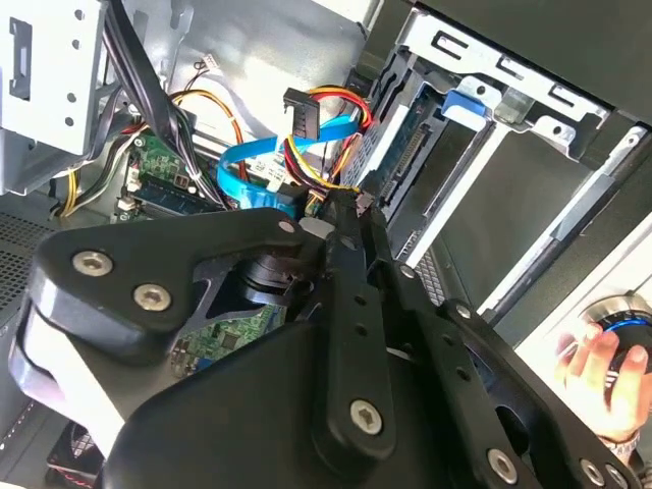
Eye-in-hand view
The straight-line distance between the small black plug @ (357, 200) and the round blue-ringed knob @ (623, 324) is 37 centimetres.
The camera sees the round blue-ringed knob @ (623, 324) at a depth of 38 centimetres.
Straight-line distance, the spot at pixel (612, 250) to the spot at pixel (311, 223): 13 centimetres.
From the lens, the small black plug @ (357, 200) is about 16 centimetres away.
